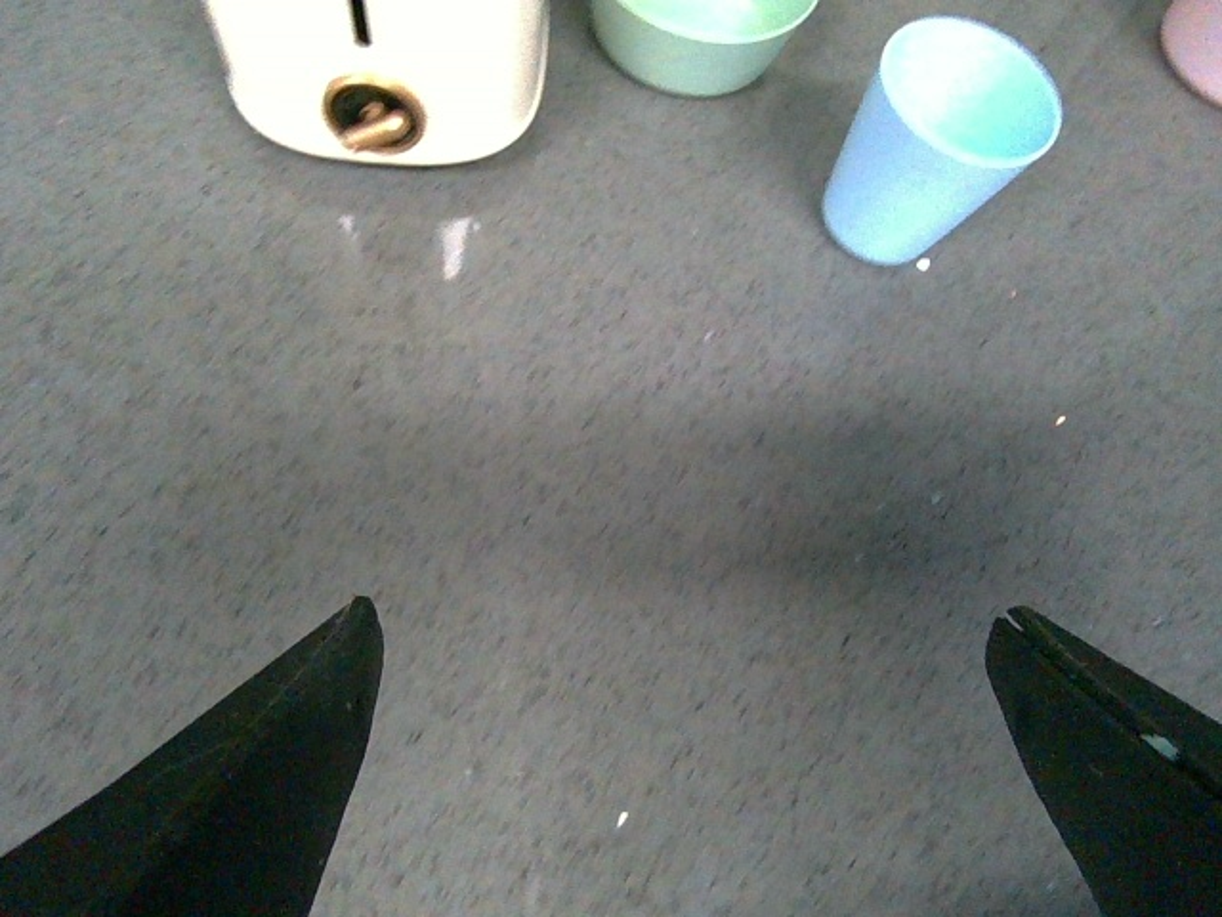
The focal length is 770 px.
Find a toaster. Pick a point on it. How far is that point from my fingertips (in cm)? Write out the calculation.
Where the fingertips would meet: at (677, 629), depth ≈ 10.2 cm
Toaster: at (358, 81), depth ≈ 27.3 cm
Ahead = object depth - fingertip depth = 27.3 - 10.2 = 17.1 cm
Right of the fingertips ≈ -10.0 cm
Down from the fingertips ≈ -16.1 cm
Total distance = sqrt(ahead^2 + right^2 + down^2) = sqrt(17.1^2 + (-10.0)^2 + (-16.1)^2) = 25.5 cm
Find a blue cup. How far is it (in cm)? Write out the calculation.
Location: (961, 106)
Edges: (875, 77), (980, 203)
Apparent span = sqrt((980 - 875)^2 + (203 - 77)^2) = 164 px
True span ≈ 6.7 cm
Depth = focal length * true span / apparent span = 770 * 6.7 / 164 = 31.5 cm
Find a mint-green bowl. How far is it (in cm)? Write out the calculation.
Location: (680, 46)
Edges: (604, 48), (781, 48)
Apparent span = 781 - 604 = 177 px
True span ≈ 8.6 cm
Depth = focal length * true span / apparent span = 770 * 8.6 / 177 = 37.4 cm
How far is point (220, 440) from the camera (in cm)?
28.2
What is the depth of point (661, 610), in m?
0.29
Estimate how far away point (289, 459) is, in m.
0.28
